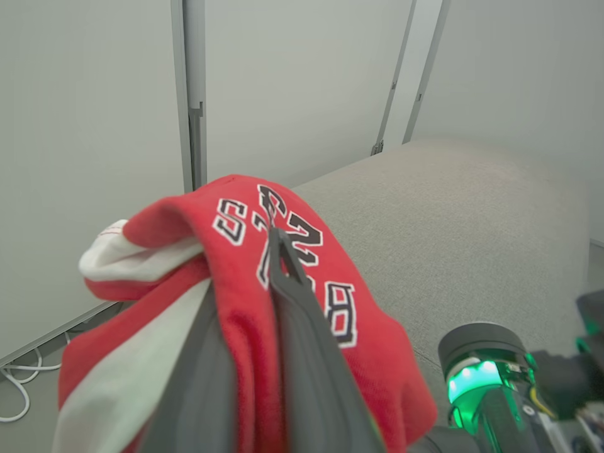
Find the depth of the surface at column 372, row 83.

125.9 cm.

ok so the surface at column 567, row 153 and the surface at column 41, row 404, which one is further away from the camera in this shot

The surface at column 567, row 153.

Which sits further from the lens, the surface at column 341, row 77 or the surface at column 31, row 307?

The surface at column 341, row 77.

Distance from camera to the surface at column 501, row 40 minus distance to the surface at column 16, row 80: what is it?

70.1 cm.

